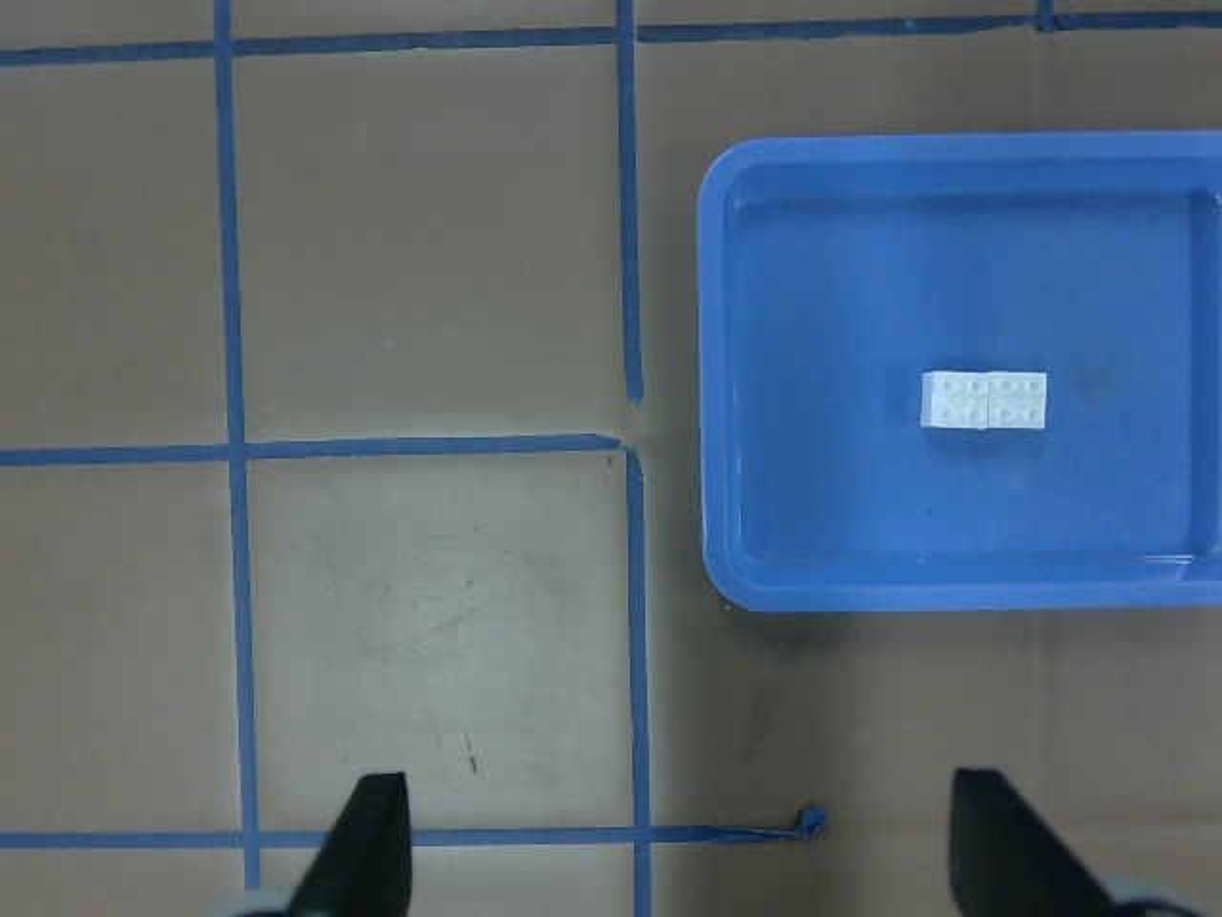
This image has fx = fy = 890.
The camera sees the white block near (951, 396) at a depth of 0.506 meters.
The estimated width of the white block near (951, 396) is 0.036 meters.
